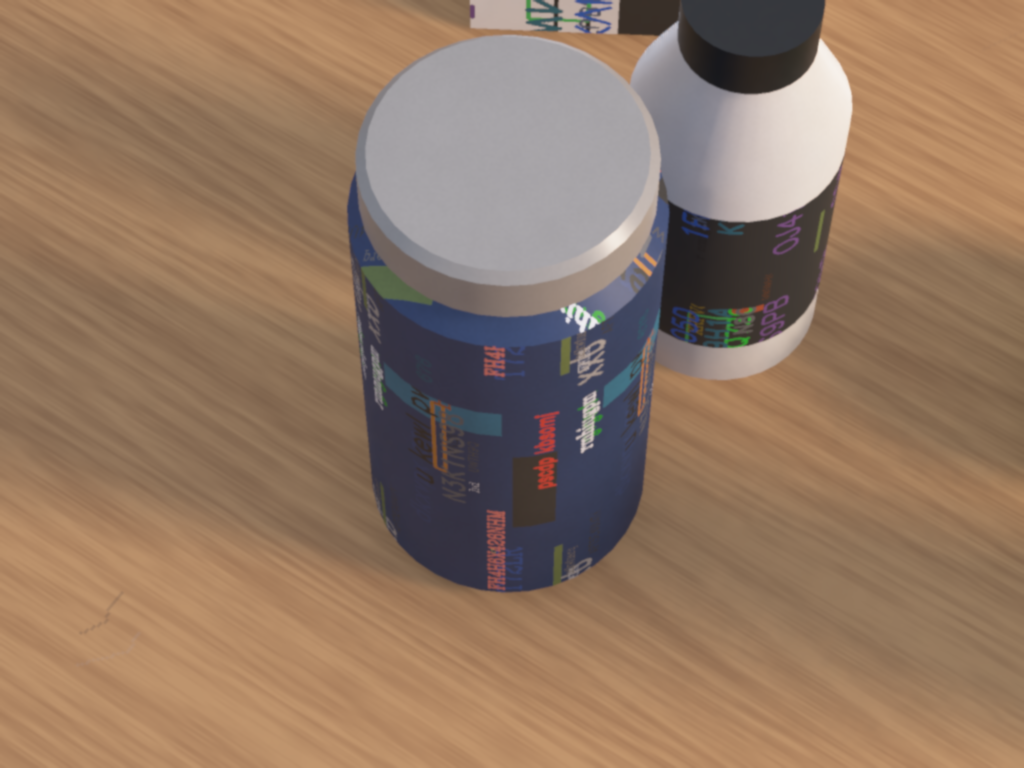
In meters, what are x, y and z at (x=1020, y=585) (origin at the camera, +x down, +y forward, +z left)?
(0.046, 0.604, -0.117)

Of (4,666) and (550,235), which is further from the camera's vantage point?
(4,666)

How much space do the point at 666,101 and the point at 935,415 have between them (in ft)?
0.382

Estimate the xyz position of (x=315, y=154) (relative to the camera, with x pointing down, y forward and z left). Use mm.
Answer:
(-58, 664, 50)

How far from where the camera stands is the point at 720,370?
627mm

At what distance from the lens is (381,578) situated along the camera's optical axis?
1.983ft

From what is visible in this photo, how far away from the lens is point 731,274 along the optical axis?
23.24 inches

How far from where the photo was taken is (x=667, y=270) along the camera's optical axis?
598mm

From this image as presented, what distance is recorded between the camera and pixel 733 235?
1.892 feet

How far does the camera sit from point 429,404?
530 mm

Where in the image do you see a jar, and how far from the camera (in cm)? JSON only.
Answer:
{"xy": [507, 307], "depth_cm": 49.5}

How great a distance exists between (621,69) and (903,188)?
7.9cm

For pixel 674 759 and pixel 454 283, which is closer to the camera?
pixel 454 283

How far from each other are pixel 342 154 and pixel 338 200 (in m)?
0.014

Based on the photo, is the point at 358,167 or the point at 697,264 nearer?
the point at 358,167

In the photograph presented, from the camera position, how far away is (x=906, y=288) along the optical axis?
0.644m

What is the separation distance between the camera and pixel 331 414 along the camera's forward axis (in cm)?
62.6

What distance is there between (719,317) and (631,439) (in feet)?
0.182
